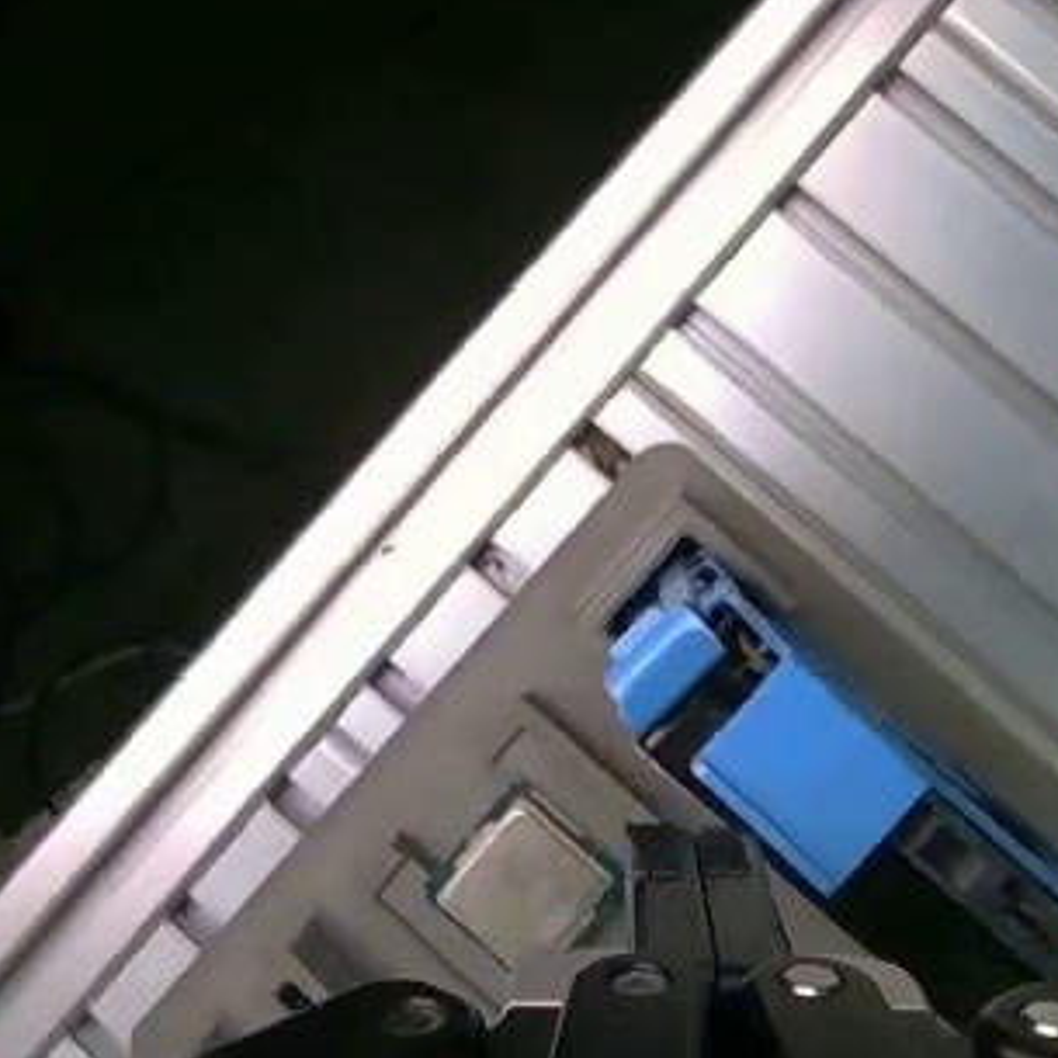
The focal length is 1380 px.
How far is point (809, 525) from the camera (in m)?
0.346
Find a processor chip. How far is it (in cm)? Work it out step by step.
Pixel: (522, 889)
Edge pixels: (477, 938), (571, 836)
Size in pixels = √((571 − 477)² + (938 − 836)²) = 139 px
Physical size ≈ 3.3 cm
Distance = focal length × physical size / size in pixels = 1380 × 3.3 / 139 = 32.8 cm
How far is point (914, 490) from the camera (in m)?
0.345
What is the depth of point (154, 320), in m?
1.204
